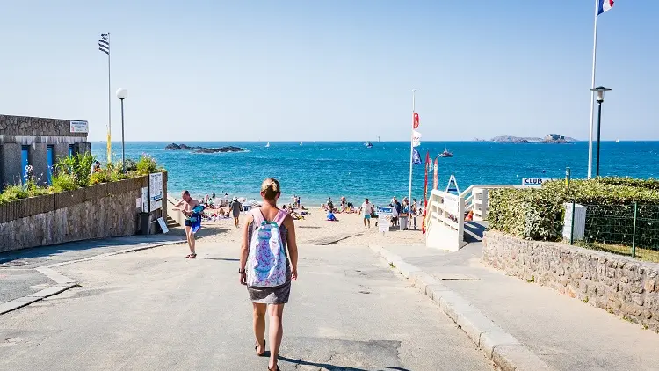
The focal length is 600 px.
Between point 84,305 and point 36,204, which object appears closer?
point 84,305

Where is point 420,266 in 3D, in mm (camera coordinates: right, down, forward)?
(1861, 1663, 12180)

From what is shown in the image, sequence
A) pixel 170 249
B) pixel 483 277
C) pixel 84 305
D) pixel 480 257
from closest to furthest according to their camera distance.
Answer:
pixel 84 305, pixel 483 277, pixel 480 257, pixel 170 249

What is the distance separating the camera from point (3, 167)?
720 inches

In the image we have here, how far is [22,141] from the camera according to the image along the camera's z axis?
19.3 meters

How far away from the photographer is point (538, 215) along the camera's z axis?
35.7 feet

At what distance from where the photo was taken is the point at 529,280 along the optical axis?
34.7 ft

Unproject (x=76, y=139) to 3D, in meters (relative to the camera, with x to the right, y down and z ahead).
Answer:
(-9.95, -1.82, 23.45)

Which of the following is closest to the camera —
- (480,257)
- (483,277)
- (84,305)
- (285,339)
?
(285,339)

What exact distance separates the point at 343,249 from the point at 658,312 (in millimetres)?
11255

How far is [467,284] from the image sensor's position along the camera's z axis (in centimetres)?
1013

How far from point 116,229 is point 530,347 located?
1622cm

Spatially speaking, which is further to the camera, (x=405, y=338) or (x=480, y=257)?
(x=480, y=257)

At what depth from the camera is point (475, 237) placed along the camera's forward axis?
1565 centimetres

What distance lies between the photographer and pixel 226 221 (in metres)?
33.8

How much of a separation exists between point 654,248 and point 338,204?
146 ft

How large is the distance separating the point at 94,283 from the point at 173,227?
16315mm

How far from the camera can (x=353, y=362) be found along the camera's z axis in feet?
18.6

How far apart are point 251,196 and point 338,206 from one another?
15.8 meters

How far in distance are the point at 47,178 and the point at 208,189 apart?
5150 cm

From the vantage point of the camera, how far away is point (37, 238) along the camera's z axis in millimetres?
14258

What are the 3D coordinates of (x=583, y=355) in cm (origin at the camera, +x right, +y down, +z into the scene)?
(257, 172, 602)

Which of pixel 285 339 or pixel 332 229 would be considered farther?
pixel 332 229
